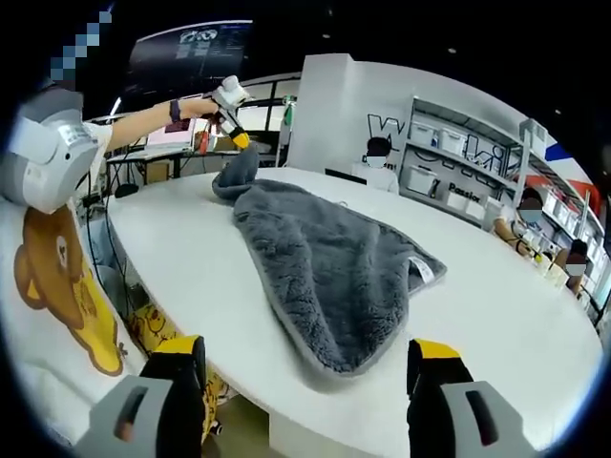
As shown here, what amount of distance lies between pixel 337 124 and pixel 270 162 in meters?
1.112

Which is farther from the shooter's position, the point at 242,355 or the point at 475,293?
the point at 475,293

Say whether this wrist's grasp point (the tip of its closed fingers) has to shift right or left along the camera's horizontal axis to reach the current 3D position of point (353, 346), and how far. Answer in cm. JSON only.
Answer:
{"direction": "right", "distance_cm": 2.9}

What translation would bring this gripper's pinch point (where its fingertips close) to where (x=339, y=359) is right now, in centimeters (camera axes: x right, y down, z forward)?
(1.4, 3.4, 1.1)

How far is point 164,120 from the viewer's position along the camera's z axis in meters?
0.332

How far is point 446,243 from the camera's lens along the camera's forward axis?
45.7cm

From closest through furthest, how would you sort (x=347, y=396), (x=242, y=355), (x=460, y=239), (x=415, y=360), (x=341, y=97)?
1. (x=415, y=360)
2. (x=347, y=396)
3. (x=242, y=355)
4. (x=460, y=239)
5. (x=341, y=97)

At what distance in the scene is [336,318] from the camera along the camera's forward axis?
0.185 meters

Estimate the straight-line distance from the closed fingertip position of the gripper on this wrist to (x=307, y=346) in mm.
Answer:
29

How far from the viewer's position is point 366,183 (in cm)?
122.9

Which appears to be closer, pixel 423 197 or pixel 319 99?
pixel 423 197

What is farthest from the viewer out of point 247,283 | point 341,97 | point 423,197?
point 341,97

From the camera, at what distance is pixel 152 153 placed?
1.703 feet

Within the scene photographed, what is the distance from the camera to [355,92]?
2151mm

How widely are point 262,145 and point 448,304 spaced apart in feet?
9.940

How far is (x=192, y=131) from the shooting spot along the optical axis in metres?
0.628

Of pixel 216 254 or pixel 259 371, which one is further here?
pixel 216 254

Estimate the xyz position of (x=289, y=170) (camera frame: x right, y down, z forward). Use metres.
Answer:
(-0.108, -0.470, 1.205)

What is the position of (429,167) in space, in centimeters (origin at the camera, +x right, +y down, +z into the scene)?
(157.0, -99.7, 210.3)

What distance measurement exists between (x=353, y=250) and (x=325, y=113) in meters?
2.841

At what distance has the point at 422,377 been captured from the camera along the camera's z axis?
63mm

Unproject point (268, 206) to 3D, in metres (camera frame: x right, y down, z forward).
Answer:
(-0.085, -0.085, 0.437)

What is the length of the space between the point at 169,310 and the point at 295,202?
1.248ft

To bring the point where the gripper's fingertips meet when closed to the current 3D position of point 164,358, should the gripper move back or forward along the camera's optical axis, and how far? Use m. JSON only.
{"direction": "back", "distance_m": 0.062}

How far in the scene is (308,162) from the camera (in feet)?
9.056

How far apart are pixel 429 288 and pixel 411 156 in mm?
2528

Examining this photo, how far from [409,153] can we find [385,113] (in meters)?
0.645
